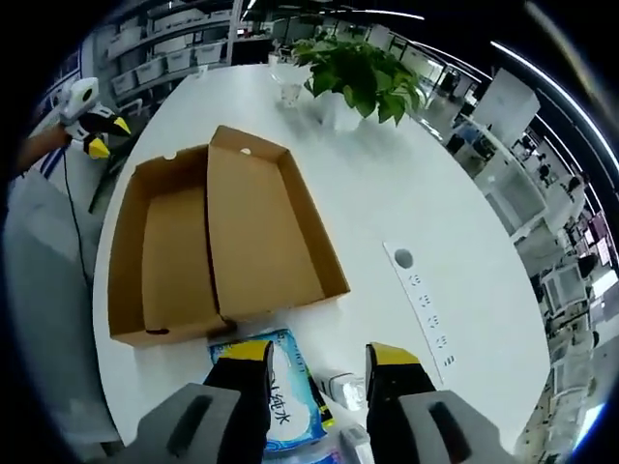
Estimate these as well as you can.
estimated 3D distance, the socket strip at (426,300) to the surface at (386,175) ... 31.7 centimetres
depth to the socket strip at (426,300) ... 32.5 centimetres
the blue soft tissue pack at (282,398) depth estimate ... 15.9 centimetres
the surface at (158,232) z distance from camera ... 27.4 centimetres
the surface at (427,121) camera distance ... 333.2 centimetres
the surface at (301,113) depth from viewpoint ... 56.1 centimetres
estimated depth of the surface at (314,364) ... 24.1 centimetres
depth to the surface at (386,175) ... 47.5 centimetres
